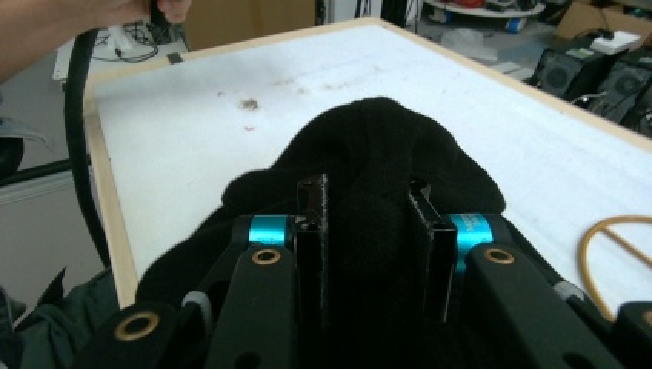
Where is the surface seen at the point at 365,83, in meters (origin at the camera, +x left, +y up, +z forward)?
(-0.056, 0.143, 0.476)

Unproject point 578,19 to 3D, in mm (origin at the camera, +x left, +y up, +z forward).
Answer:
(-1579, 1028, 2070)

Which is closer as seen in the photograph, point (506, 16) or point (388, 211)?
point (388, 211)

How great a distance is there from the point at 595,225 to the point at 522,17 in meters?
2.827

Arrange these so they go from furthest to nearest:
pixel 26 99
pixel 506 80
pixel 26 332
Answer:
pixel 26 99
pixel 506 80
pixel 26 332

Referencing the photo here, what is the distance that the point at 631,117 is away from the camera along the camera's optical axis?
141.3cm

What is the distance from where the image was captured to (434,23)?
2.600 meters

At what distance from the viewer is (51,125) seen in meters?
1.547

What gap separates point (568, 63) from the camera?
4.291 ft

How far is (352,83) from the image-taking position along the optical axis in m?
0.476

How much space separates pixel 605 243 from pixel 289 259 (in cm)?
31.8

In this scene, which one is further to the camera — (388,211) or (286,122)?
(286,122)

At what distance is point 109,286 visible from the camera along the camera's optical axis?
39.0 centimetres

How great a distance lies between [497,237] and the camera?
0.078m

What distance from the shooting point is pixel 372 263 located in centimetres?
8.8

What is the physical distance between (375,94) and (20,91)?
2.188 metres

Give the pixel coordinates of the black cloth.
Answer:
(377, 154)

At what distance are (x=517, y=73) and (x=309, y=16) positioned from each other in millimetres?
1146
